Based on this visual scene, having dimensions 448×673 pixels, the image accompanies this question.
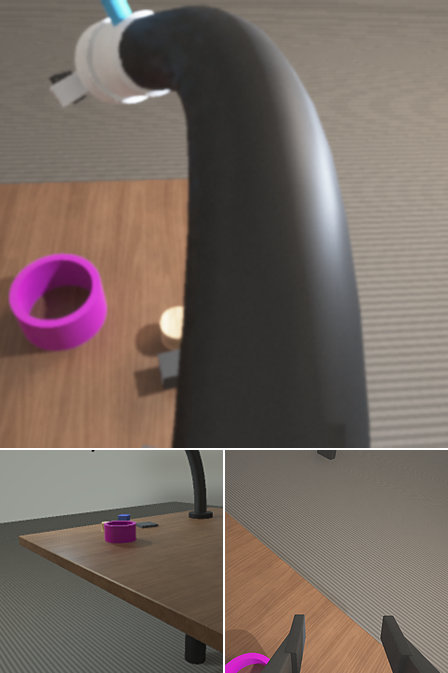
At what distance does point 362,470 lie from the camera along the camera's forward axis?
224.7 cm

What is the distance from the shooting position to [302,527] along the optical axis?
1442mm

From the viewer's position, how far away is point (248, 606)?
36.5 centimetres

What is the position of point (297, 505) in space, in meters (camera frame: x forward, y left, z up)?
(1.603, 0.345, 0.496)

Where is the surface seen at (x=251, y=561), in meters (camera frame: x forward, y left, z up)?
(0.432, 0.207, 0.001)

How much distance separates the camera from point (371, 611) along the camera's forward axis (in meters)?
1.11

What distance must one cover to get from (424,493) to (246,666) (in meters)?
2.40

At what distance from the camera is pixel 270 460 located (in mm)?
2003

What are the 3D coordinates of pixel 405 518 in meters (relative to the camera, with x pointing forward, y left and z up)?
(1.792, -0.648, 0.410)

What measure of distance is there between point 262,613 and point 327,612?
134 millimetres

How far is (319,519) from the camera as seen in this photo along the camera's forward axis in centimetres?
154.4

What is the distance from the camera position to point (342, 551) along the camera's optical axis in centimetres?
136.8

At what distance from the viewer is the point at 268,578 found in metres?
0.41

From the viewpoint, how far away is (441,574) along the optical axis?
142.5cm
